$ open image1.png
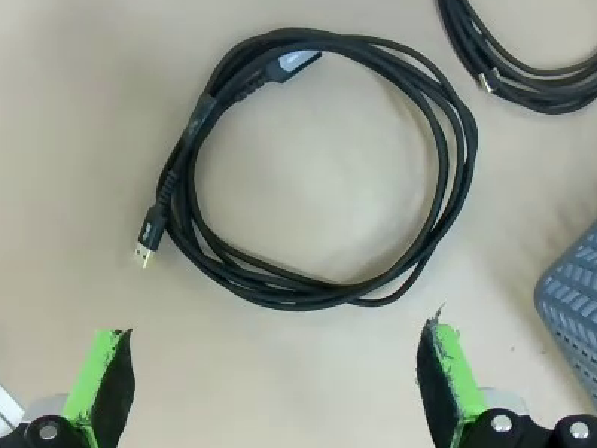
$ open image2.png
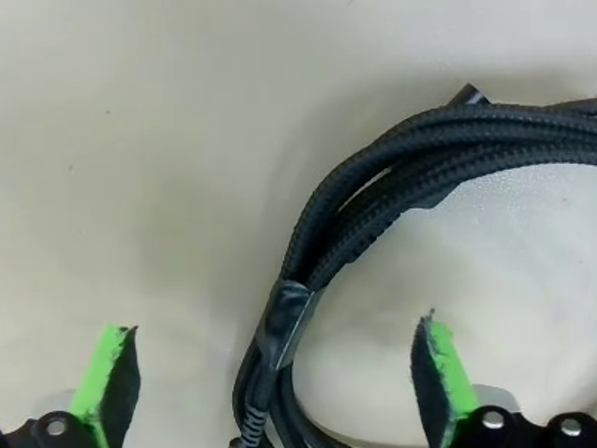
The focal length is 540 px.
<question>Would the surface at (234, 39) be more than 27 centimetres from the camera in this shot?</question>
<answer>No</answer>
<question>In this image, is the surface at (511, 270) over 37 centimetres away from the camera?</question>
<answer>No</answer>
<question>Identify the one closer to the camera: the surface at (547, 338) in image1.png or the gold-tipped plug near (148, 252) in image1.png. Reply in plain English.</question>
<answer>Measured from the camera, the closer of the surface at (547, 338) in image1.png and the gold-tipped plug near (148, 252) in image1.png is the gold-tipped plug near (148, 252) in image1.png.</answer>
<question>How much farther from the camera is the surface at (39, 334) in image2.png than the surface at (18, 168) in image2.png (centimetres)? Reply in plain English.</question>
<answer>With the surface at (18, 168) in image2.png set to zero depth, the surface at (39, 334) in image2.png sits at 2.5 centimetres.</answer>
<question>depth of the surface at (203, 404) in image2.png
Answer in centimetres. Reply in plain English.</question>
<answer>Relative to the camera, the surface at (203, 404) in image2.png sits at a depth of 17.9 centimetres.</answer>
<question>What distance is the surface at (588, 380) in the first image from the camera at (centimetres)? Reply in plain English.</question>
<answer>Relative to the camera, the surface at (588, 380) in the first image sits at a depth of 31.4 centimetres.</answer>
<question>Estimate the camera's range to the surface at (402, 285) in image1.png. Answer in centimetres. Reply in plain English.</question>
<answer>The surface at (402, 285) in image1.png appears at a camera distance of 32.4 centimetres.</answer>
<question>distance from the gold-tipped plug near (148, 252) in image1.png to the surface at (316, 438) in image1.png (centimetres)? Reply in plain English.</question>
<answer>A string stretched from the gold-tipped plug near (148, 252) in image1.png to the surface at (316, 438) in image1.png would measure 16.4 centimetres.</answer>
